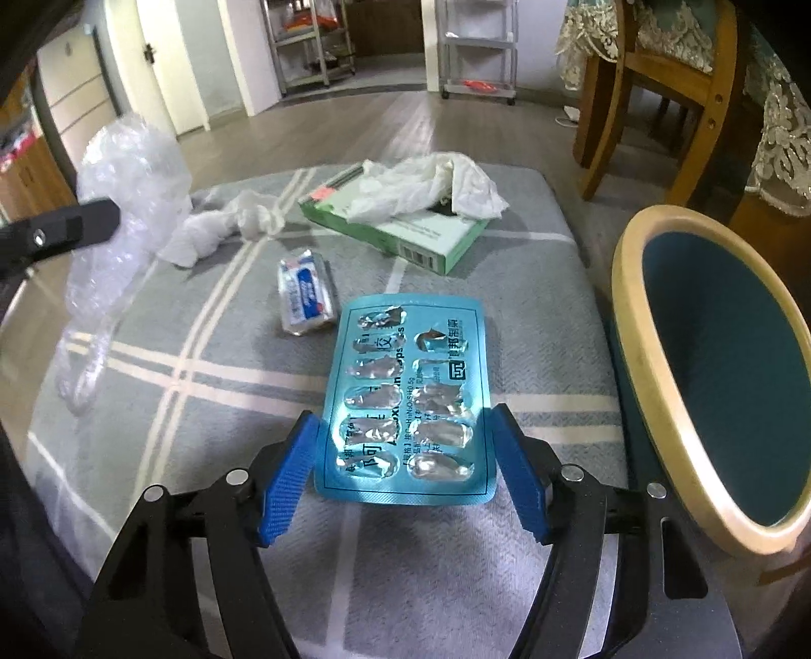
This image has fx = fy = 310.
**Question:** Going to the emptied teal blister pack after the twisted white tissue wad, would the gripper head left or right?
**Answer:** right

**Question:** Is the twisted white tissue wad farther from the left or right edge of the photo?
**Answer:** right

